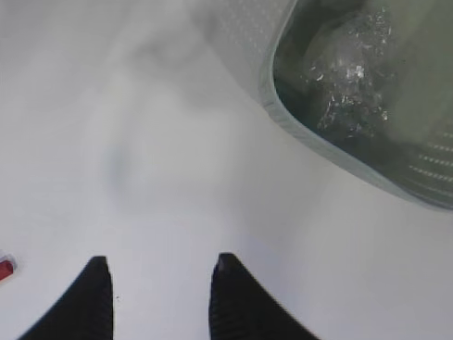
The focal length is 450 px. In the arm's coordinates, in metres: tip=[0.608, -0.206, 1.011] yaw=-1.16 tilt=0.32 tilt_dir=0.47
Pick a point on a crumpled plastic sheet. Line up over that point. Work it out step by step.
Crumpled plastic sheet: at (346, 64)
Where the gripper would land: (158, 176)
Error right in the picture ≈ 0.122 m
Error up in the picture ≈ 0.077 m
Picture right, in the arm's axes = (cos(yaw), sin(yaw)) = (cos(-1.16), sin(-1.16)) = (0.399, -0.917)
Picture up, in the arm's axes = (-sin(yaw), cos(yaw)) = (0.917, 0.399)
Move = error right × picture right + error up × picture up = 0.122 × (0.399, -0.917) + 0.077 × (0.917, 0.399) = (0.119, -0.081) m
Goal = tip + move = (0.608, -0.206) + (0.119, -0.081) = (0.727, -0.287) m
Length of the move = √(0.119² + (-0.081)²) = 0.144 m
Lined up already (within 0.02 m)? 0.144 ≥ 0.02, so no
